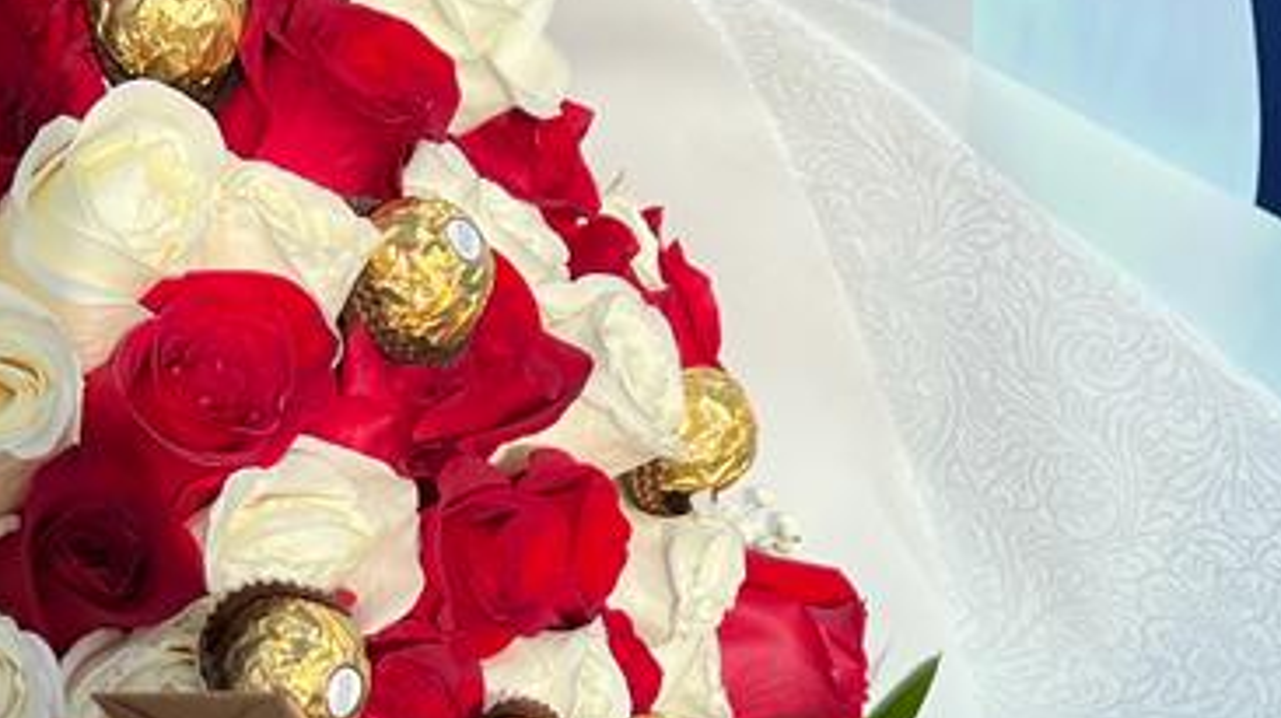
### Would you mind estimating how wide the white rose seen at 110,208 is (inches)? Tell me briefly.
1.8 inches, roughly.

### In this picture, how far from the camera is the white rose seen at 110,208 (inches)? Tell me briefly.
Somewhere near 34.4 inches.

